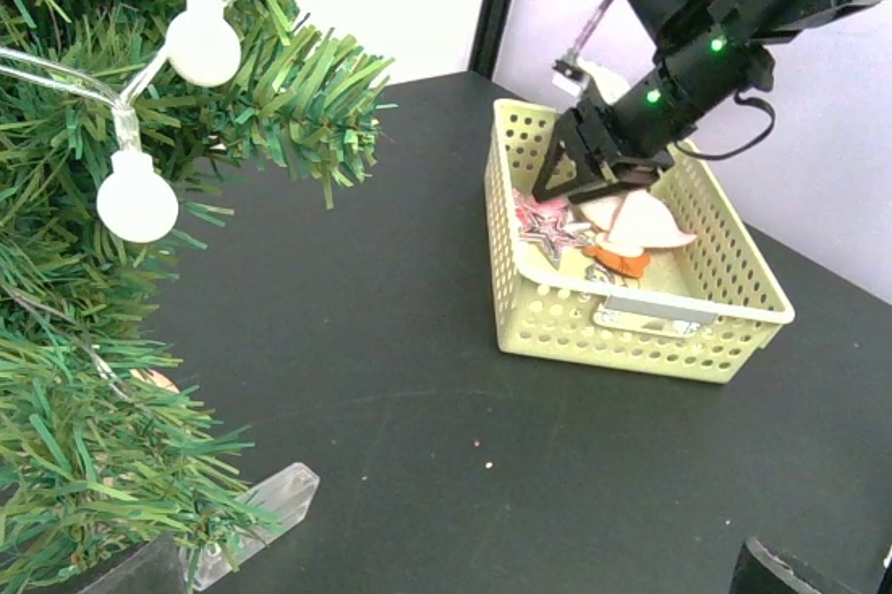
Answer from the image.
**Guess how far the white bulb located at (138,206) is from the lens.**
The depth is 13.3 centimeters.

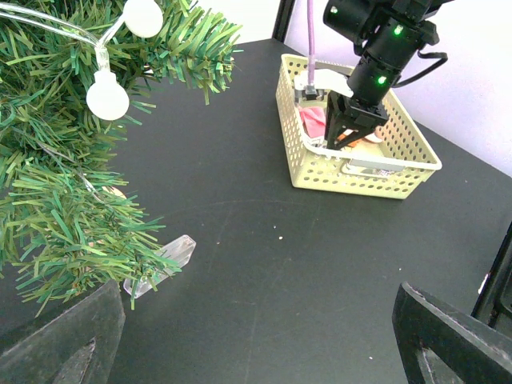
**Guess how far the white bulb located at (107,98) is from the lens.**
The depth is 12.4 centimeters.

